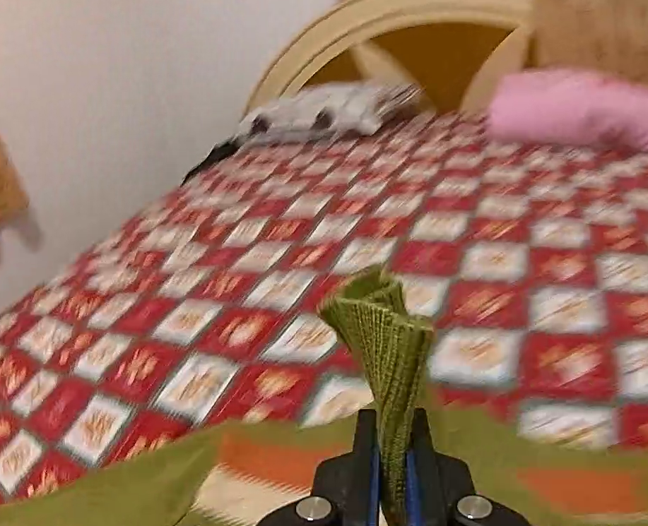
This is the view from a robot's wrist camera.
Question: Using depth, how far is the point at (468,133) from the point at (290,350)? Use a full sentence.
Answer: The distance from the point at (468,133) to the point at (290,350) is 98.2 cm.

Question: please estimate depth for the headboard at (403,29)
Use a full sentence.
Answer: The estimated depth of the headboard at (403,29) from the camera is 144.8 cm.

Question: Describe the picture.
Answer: A black gripper holds up a bunched piece of green ribbed fabric in front of a bed with a red and white checked cover, pillows and a curved headboard.

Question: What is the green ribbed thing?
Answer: It is a bunched-up piece of fabric.

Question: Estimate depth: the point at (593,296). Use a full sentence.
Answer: The camera sees the point at (593,296) at a depth of 43.8 cm.

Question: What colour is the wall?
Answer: The wall is a pale greyish white.

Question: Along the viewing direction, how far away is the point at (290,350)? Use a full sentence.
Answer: In camera coordinates, the point at (290,350) has a depth of 46.7 cm.

